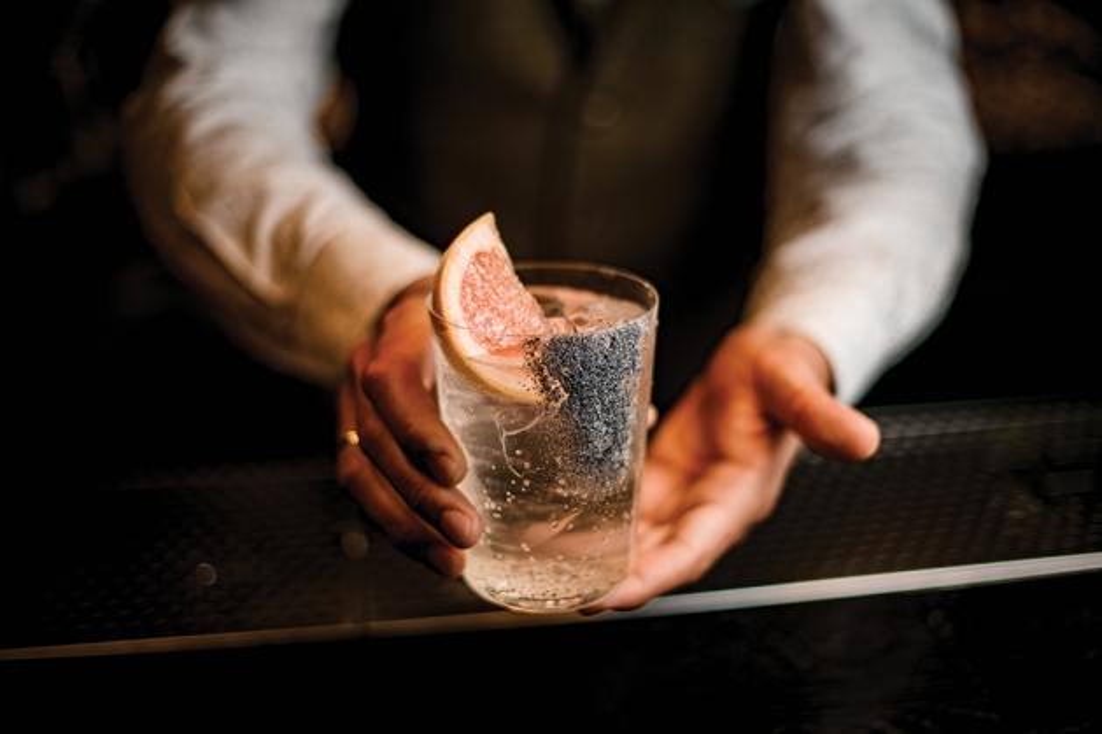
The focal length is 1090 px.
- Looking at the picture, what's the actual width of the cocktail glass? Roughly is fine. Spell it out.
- Seventy-six millimetres.
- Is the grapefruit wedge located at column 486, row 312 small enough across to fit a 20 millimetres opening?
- No.
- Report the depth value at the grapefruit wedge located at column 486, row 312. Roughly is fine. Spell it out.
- Three hundred ninety-four millimetres.
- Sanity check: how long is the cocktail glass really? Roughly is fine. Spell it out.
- One hundred thirty-three millimetres.
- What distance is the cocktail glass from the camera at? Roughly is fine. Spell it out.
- Three hundred ninety-six millimetres.
